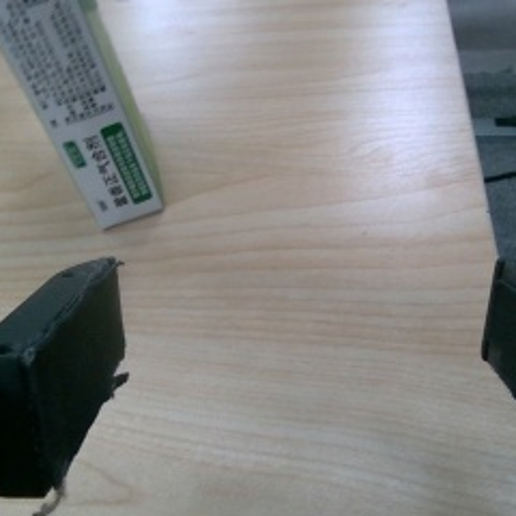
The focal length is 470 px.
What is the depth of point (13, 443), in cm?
6.6
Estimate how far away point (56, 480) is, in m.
0.070
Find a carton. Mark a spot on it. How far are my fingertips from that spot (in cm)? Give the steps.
Where the fingertips would meet: pixel (302, 284), depth: about 11.2 cm
Carton: pixel (80, 108), depth: about 15.7 cm
Forward = object depth - fingertip depth = 15.7 - 11.2 = 4.5 cm
Right of the fingertips: about -7.1 cm
Down from the fingertips: about -5.7 cm
Straight-line distance = sqrt(forward^2 + right^2 + down^2) = sqrt(4.5^2 + (-7.1)^2 + (-5.7)^2) = 10.2 cm
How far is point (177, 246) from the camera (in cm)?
18.4
